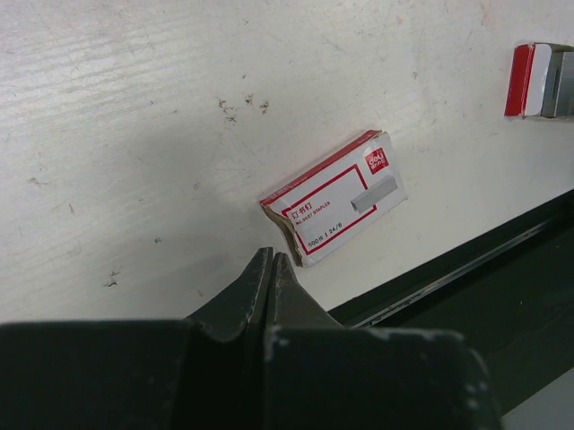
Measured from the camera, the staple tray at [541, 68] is 19 centimeters away.
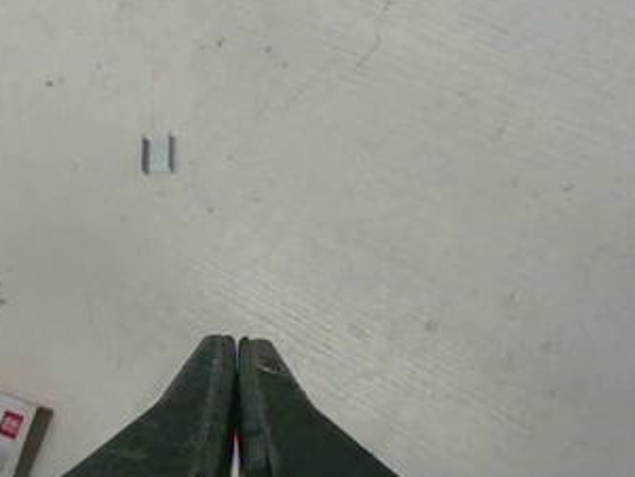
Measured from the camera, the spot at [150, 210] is 36 centimeters away.
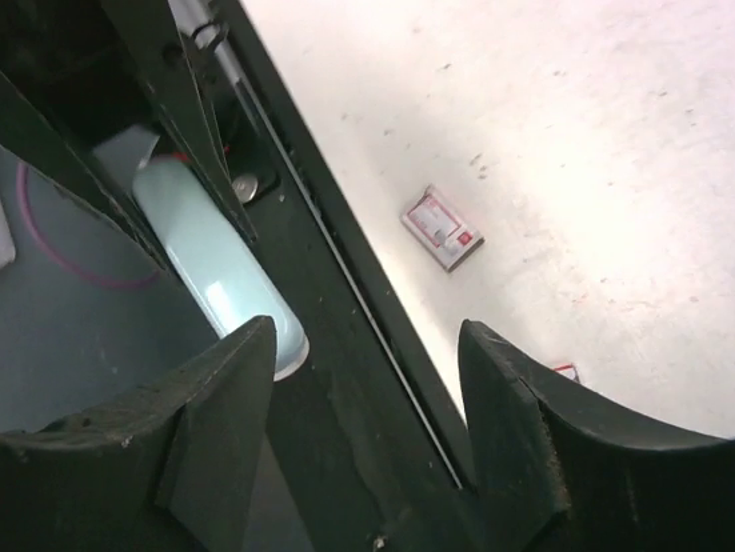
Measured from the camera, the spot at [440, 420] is 43 centimeters away.
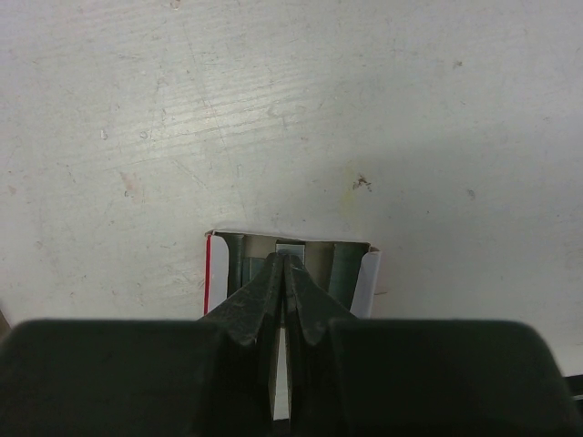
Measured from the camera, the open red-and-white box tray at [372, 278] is 15 centimeters away.
